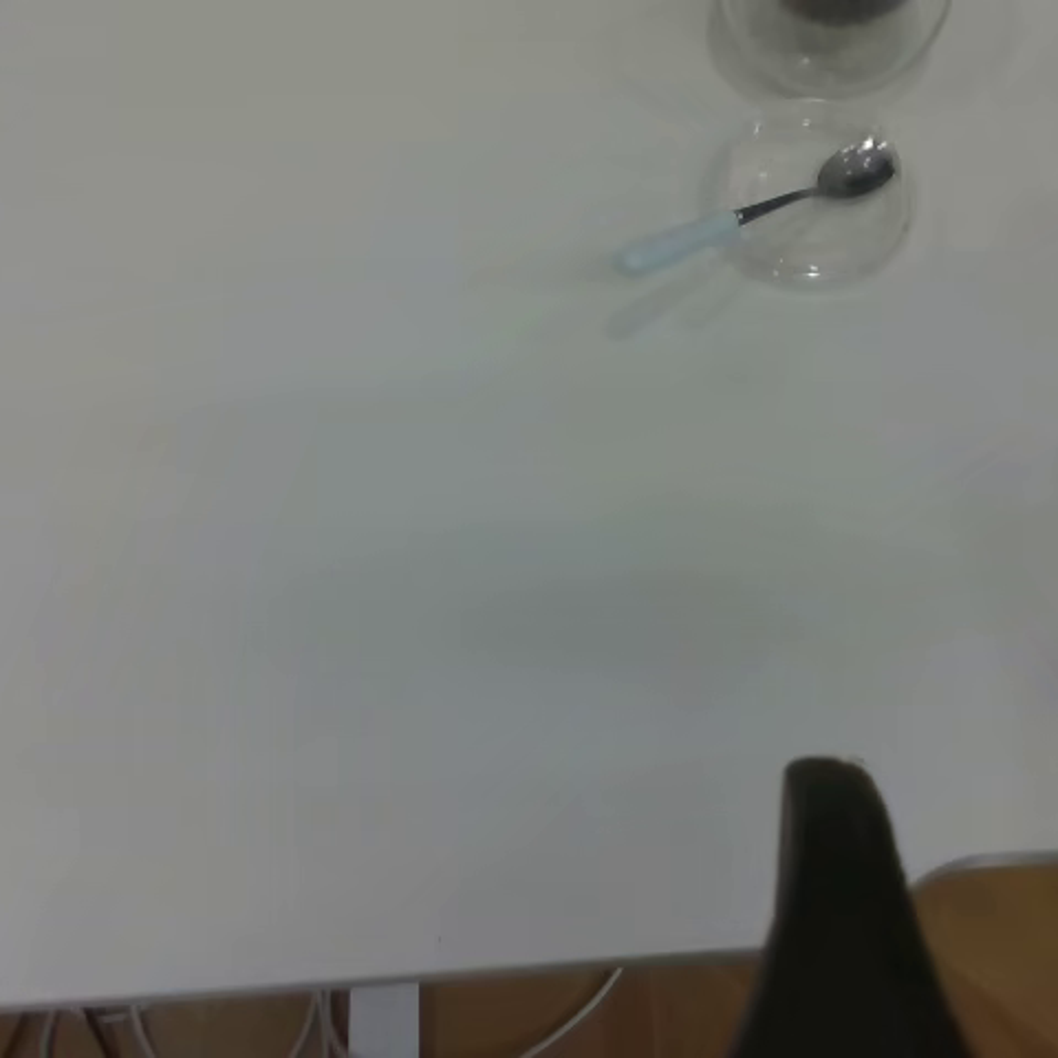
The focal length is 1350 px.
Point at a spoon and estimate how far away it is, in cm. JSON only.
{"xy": [860, 166], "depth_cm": 58.4}
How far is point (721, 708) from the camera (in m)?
0.486
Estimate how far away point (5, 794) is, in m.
0.476
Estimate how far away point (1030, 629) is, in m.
0.497
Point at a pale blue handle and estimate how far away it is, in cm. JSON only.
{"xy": [675, 243], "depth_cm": 57.1}
